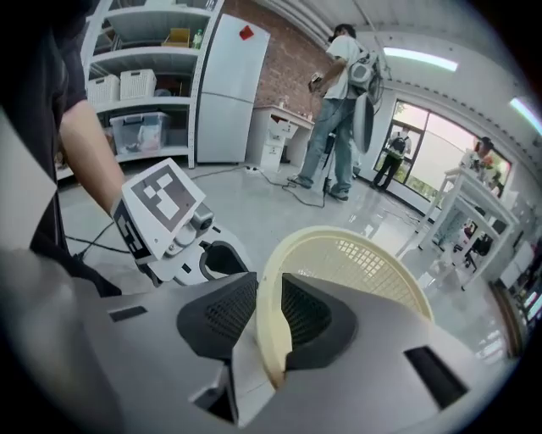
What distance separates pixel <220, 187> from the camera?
about 85.8 cm
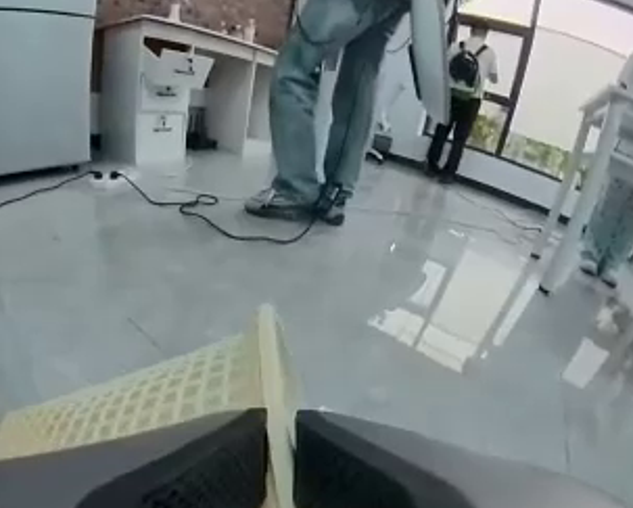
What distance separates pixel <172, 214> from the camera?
about 100.3 cm
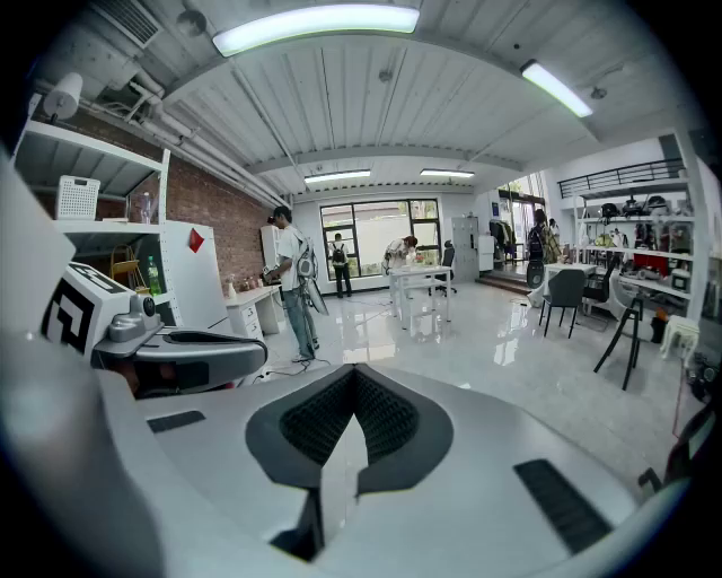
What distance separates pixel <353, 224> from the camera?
about 477.0 cm
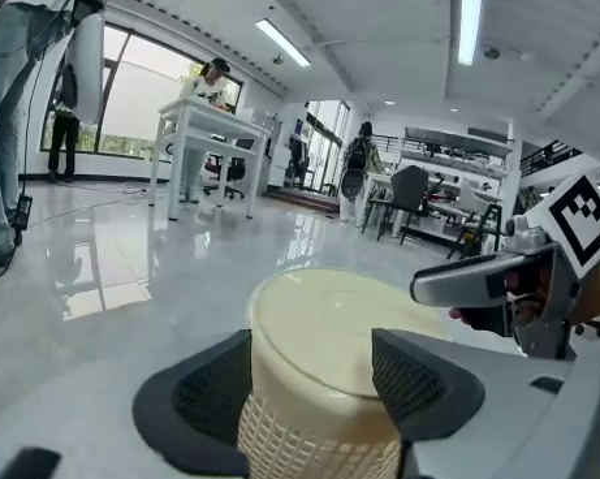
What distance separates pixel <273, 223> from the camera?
about 177.8 cm
